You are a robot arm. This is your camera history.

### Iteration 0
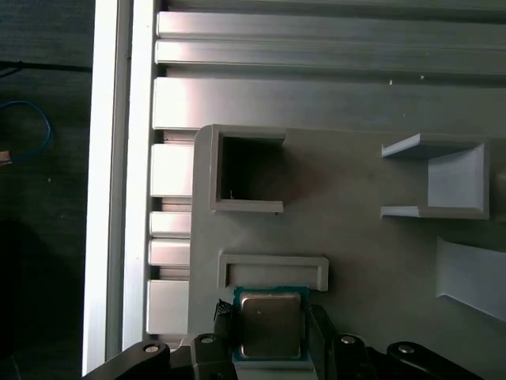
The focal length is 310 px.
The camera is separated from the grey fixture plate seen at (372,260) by 7.0 in.
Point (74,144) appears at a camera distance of 40.6 in.
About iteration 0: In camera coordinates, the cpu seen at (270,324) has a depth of 5.9 in.

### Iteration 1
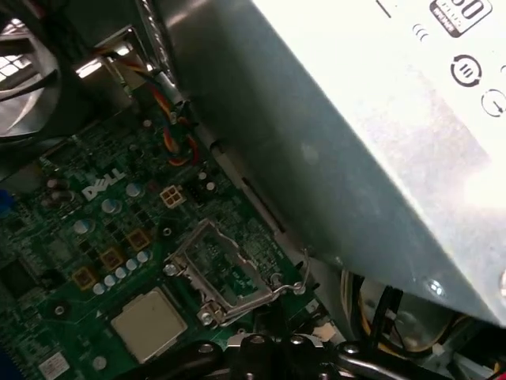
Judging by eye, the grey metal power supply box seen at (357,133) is 2.3 in from the camera.
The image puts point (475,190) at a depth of 2.3 in.
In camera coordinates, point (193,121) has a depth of 8.1 in.

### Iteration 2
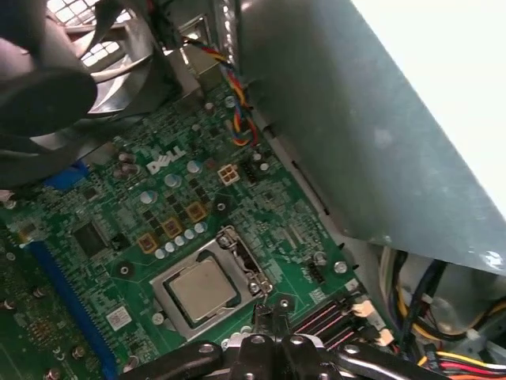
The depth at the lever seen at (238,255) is 8.0 in.
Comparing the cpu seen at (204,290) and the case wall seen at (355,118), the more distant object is the cpu.
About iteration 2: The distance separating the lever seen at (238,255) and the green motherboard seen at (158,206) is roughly 2.4 in.
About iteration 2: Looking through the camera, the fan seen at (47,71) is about 3.9 in away.
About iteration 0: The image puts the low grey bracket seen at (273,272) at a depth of 6.6 in.
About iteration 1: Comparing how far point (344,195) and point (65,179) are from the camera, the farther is point (65,179).
